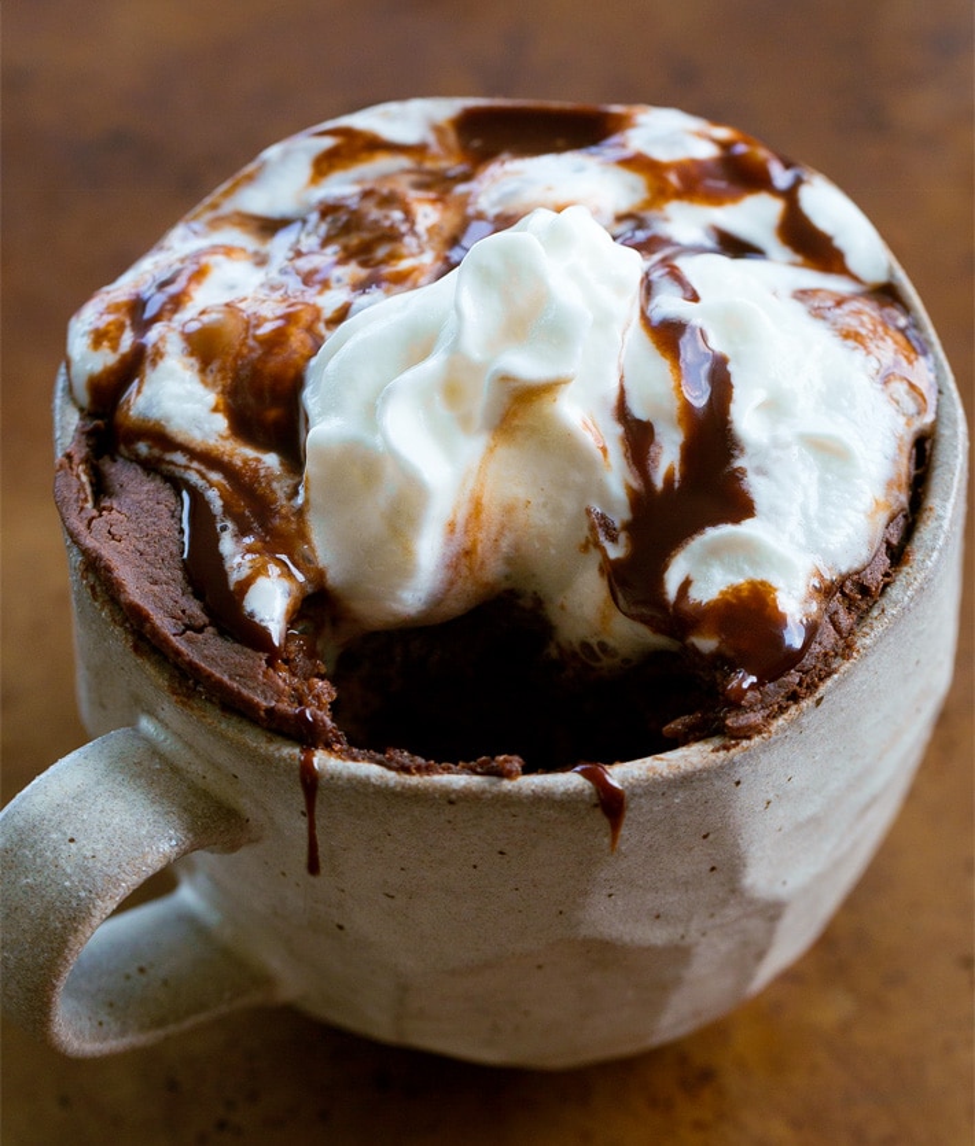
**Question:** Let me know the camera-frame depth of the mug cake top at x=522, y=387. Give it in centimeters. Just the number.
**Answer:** 21.7

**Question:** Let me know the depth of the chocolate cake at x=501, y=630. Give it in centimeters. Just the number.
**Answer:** 23.4

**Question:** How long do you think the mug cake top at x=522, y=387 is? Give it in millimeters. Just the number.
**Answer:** 82

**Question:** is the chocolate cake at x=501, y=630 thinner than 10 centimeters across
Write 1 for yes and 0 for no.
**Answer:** 1

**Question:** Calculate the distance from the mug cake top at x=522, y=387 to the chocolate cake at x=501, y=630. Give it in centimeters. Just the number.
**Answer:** 2.9

